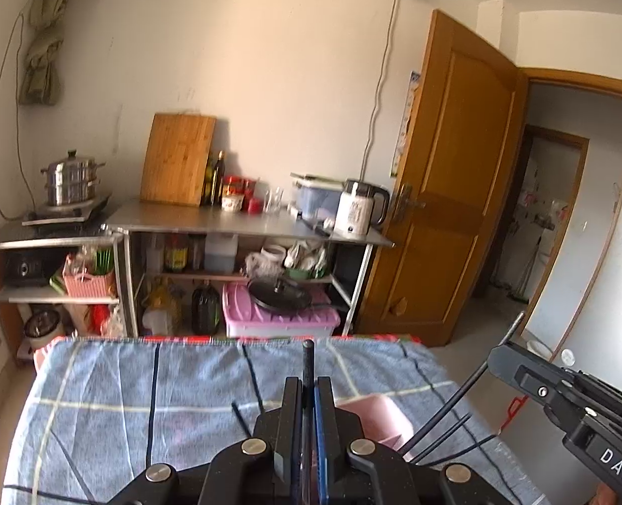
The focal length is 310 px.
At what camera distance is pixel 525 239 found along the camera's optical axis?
309.1cm

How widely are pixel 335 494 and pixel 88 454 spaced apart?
390 millimetres

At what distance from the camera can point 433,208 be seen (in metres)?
1.48

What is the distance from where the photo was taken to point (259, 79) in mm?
1345

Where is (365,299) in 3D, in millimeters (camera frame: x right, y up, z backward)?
(283, -239, -1574)

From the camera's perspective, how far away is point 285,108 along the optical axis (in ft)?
4.72

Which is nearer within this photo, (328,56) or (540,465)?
(540,465)

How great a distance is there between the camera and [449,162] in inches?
55.01

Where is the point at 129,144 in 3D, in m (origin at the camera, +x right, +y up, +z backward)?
(-0.868, 0.565, -1.257)

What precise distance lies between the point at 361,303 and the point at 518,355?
58.60 inches

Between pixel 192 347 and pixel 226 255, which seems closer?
pixel 192 347

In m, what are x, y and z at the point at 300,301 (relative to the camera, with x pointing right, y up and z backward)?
(-0.047, -0.224, -1.399)

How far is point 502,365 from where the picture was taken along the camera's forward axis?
134mm

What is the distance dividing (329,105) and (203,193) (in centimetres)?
78.2

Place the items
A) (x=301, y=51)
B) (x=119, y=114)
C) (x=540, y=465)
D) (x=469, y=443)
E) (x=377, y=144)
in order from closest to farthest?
(x=469, y=443)
(x=540, y=465)
(x=119, y=114)
(x=301, y=51)
(x=377, y=144)

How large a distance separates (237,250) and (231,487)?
154.1 cm

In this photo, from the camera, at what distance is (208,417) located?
1.197ft

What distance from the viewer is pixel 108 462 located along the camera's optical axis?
0.818 ft

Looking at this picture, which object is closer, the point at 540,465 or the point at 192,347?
the point at 192,347

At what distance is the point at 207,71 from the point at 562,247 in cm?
292.1

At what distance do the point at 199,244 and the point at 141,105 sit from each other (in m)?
0.78

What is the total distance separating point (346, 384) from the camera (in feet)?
1.61

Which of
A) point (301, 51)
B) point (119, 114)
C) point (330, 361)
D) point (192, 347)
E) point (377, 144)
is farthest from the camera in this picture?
point (377, 144)
